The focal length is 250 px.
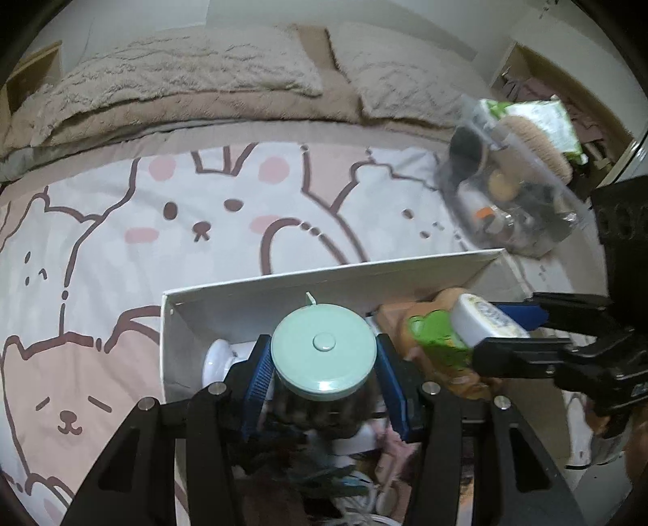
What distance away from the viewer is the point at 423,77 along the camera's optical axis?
482mm

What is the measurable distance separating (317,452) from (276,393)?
0.06 m

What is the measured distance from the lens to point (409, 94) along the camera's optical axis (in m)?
0.48

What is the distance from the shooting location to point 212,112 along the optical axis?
1.231 ft

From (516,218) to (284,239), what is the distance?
1.327 ft

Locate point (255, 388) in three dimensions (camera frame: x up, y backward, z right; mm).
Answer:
(-42, -85, -25)

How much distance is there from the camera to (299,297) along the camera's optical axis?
6.67 inches

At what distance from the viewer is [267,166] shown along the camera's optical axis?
0.34 m

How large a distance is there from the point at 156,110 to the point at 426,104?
0.65 meters

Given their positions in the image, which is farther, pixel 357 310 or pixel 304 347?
pixel 357 310

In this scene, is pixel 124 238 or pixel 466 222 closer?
pixel 124 238

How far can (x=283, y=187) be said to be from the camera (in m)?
0.33

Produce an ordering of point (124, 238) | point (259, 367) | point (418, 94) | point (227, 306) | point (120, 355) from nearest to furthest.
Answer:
point (259, 367) → point (227, 306) → point (120, 355) → point (124, 238) → point (418, 94)

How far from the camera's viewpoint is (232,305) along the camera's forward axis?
0.15m

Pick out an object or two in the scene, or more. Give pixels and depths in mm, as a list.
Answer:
- round mint-green tape measure (322, 350): 107 mm
- white open box (324, 279): 160 mm
- cartoon animal sheet (203, 227): 270 mm

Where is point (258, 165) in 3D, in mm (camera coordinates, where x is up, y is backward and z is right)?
(169, -340, -94)

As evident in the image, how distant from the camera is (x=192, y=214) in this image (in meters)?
0.27

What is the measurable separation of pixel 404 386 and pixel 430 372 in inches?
4.56
